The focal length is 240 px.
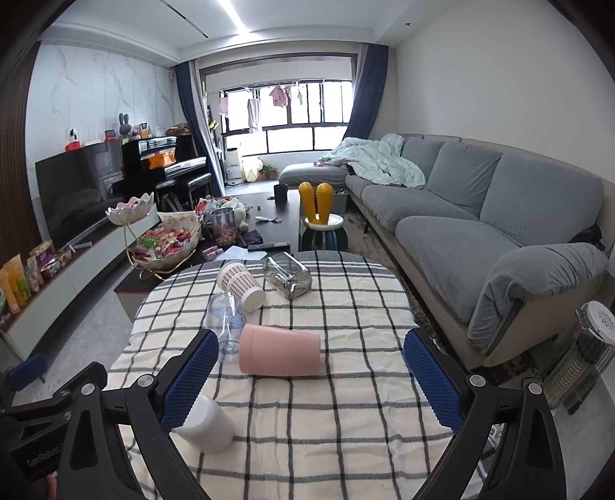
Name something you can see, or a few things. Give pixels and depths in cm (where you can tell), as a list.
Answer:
- pink cup (281, 354): 29.0 cm
- grey glass cup (288, 277)
- checked paper cup (240, 285): 42.9 cm
- clear plastic cup (227, 319)
- grey sofa (481, 223): 107.1 cm
- heater (584, 358)

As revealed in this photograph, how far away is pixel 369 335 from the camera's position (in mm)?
378

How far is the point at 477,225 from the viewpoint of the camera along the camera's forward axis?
3.431ft

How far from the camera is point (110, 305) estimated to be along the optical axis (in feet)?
3.924

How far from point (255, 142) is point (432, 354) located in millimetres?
5021

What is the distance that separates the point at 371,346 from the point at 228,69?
4199 mm

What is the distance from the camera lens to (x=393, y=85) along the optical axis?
8.469ft

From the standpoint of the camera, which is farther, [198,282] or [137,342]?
[198,282]

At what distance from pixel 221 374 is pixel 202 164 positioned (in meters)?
3.288

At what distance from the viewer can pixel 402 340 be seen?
36.3cm

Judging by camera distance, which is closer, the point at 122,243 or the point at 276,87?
the point at 122,243

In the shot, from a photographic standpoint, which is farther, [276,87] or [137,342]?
[276,87]

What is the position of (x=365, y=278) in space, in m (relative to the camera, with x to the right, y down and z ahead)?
(0.122, 0.030, 0.523)

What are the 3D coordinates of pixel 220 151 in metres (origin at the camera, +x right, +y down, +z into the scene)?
(-1.773, -2.209, 4.017)

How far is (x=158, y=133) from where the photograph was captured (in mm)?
2365

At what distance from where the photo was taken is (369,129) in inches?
115.66

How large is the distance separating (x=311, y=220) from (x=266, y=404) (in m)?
1.312

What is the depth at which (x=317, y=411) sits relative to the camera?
0.266m
